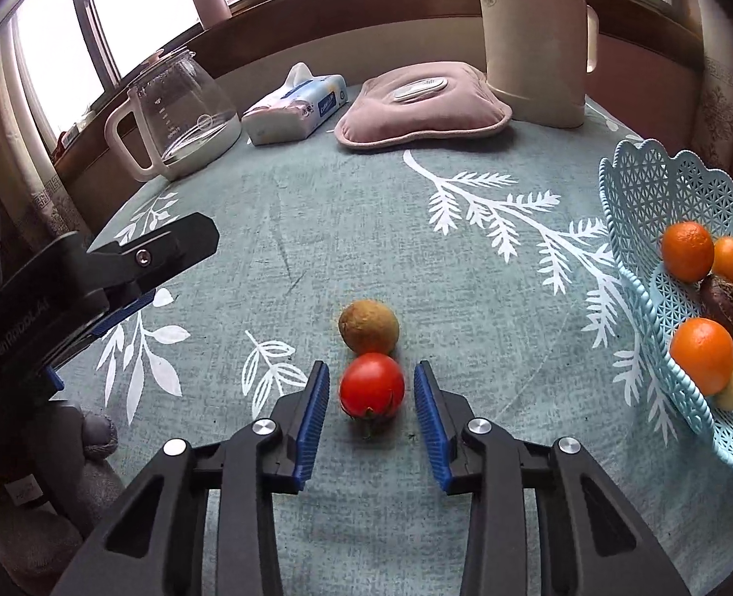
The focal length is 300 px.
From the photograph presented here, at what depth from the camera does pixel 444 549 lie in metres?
0.08

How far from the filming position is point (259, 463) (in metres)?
0.07

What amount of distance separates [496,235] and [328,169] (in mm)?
156

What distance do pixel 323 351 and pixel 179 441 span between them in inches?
3.48

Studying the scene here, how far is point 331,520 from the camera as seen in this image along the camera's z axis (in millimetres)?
99

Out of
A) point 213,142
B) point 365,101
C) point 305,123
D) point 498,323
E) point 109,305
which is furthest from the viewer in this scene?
point 213,142

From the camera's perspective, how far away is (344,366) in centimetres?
14.0

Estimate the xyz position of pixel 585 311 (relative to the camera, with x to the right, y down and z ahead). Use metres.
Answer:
(0.110, 0.007, 0.123)

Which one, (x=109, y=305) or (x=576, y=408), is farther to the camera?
(x=576, y=408)

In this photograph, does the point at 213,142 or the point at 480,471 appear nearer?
the point at 480,471

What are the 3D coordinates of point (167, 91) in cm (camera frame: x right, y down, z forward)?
(-29.6, -30.5, 29.7)

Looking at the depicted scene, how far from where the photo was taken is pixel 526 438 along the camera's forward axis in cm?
10.0

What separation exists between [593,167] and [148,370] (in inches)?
14.90

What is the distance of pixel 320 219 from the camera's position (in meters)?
0.21

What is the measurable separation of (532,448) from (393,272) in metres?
0.12

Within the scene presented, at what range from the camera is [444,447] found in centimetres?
7.3

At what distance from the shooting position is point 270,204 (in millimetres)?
238

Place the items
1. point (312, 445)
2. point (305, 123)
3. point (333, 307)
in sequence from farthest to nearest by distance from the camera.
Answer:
point (305, 123) > point (333, 307) > point (312, 445)

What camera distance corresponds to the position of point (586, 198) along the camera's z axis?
167 millimetres

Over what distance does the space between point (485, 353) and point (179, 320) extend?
19.7cm

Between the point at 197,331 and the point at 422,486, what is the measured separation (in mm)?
162

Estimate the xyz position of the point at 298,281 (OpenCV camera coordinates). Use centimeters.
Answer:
(-4.1, -1.0, 18.0)

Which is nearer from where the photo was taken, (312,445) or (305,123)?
(312,445)
